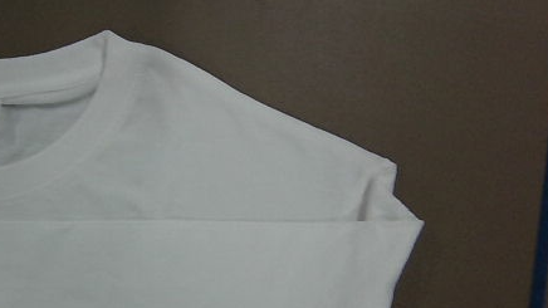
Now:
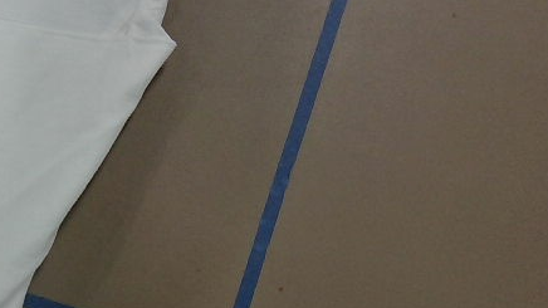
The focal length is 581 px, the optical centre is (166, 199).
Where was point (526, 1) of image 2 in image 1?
out of view
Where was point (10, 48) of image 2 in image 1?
[248, 249]
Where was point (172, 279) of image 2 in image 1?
out of view
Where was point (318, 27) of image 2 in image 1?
[541, 176]
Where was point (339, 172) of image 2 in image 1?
out of view
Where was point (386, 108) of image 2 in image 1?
out of view
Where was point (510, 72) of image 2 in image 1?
out of view
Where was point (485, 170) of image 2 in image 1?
out of view
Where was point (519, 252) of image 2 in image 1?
out of view
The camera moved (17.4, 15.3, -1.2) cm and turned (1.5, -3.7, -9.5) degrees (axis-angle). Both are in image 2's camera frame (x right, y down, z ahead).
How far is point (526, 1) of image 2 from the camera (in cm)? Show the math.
In image 1: out of view, so can't triangulate
Depth ≈ 38.5 cm
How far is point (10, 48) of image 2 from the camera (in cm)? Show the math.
In image 1: (248, 249)
Lens distortion: small
Without the rotation = (248, 249) rotated by (-1.5, 3.7, 9.5) degrees = (276, 281)
Shift in x = 276 - 10 = 266 px
Pixels from centre = 276 - 166 = 110 px
Depth = (focal length * move right - pixels from centre * move ahead) / shift = (581 * 17.4 - 110 * (-1.2)) / 266 = (10109.4 - (-132)) / 266 = 10241.4 / 266 = 38.5 cm
